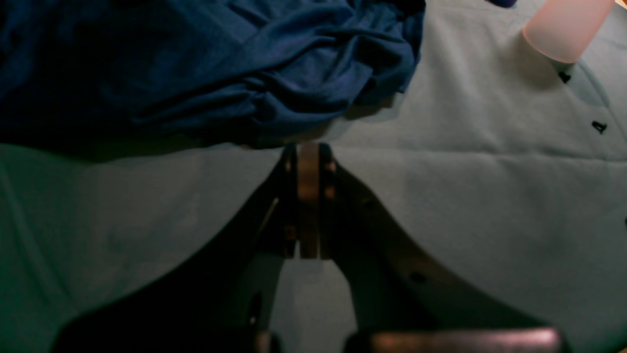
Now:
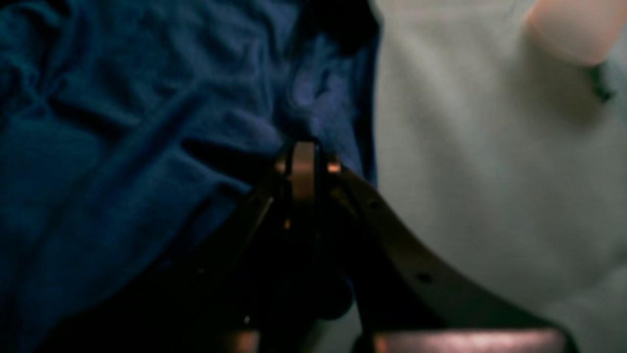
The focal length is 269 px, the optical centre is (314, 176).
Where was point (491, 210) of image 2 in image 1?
[463, 109]
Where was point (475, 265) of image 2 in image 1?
[446, 127]
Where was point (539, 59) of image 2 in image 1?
[526, 50]
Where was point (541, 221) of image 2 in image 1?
[490, 121]
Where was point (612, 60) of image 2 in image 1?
[581, 63]
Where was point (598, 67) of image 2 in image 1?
[568, 65]
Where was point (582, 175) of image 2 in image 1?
[526, 110]
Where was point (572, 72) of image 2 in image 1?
[546, 62]
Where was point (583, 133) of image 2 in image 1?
[537, 92]
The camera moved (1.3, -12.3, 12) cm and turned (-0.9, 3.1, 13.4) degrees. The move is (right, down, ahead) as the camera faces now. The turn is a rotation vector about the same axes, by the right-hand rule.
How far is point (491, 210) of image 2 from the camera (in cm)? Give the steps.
Same point in image 1: (463, 109)
Lens distortion: small
Without the rotation = (463, 109) rotated by (0.9, -3.1, -13.4) degrees = (426, 76)
Parallax in y = 76 - 210 = -134 px
Pixels from centre = 76 - 176 = -100 px
Depth = (focal length × move down - pixels from centre × move ahead) / parallax = (269 × (-12.3) - (-100) × 12) / (-134) = (-3308.7 - (-1200)) / (-134) = -2108.7 / (-134) = 15.7 cm
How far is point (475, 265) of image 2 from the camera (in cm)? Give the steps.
Same point in image 1: (446, 127)
Lens distortion: small
Without the rotation = (446, 127) rotated by (0.9, -3.1, -13.4) degrees = (414, 97)
Parallax in y = 97 - 265 = -168 px
Pixels from centre = 97 - 176 = -79 px
Depth = (focal length × move down - pixels from centre × move ahead) / parallax = (269 × (-12.3) - (-79) × 12) / (-168) = (-3308.7 - (-948)) / (-168) = -2360.7 / (-168) = 14.1 cm
